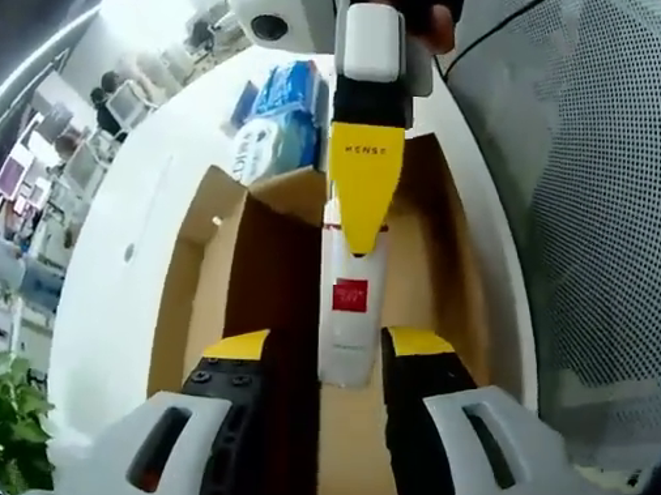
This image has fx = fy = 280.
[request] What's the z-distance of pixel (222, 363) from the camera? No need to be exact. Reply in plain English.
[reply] Pixel (222, 363) lies at roughly 77 millimeters from the camera.
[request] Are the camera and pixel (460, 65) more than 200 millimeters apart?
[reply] Yep
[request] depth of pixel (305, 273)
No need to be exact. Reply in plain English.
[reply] The depth of pixel (305, 273) is 256 millimeters.
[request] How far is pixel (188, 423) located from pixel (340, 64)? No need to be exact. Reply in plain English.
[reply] The real-world distance between pixel (188, 423) and pixel (340, 64) is approximately 122 millimeters.
